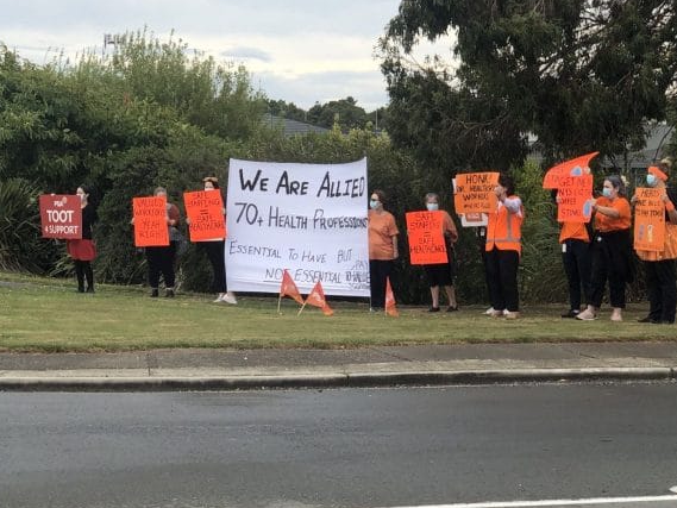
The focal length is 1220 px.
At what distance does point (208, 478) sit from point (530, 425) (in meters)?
2.85

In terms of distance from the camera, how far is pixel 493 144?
63.4ft

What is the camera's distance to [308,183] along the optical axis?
18.1 meters

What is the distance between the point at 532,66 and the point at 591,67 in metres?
0.83

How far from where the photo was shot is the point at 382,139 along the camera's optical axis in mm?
26373

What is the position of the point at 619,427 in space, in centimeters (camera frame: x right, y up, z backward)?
(200, -124, -888)

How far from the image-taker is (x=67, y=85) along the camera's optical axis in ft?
90.8

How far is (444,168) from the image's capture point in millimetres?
19517

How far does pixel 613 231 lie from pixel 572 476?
8633 mm

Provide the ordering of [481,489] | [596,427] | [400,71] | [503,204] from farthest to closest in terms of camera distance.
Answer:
1. [400,71]
2. [503,204]
3. [596,427]
4. [481,489]

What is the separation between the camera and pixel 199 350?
40.2 ft

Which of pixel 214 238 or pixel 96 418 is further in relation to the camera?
pixel 214 238

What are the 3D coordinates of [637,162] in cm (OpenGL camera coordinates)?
(654, 202, -2720)

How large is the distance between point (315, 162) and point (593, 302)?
265 inches

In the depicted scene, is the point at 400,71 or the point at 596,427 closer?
the point at 596,427

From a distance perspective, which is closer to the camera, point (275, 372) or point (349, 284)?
point (275, 372)

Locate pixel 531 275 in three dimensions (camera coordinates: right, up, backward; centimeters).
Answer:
(332, -36, -2132)

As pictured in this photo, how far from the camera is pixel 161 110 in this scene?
29.4 metres

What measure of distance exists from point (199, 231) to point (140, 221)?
949mm

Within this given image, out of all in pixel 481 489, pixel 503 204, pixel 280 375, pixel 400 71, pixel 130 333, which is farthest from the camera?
pixel 400 71

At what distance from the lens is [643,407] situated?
32.1 feet

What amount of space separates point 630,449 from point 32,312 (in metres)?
9.79

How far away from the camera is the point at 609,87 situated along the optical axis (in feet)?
56.2
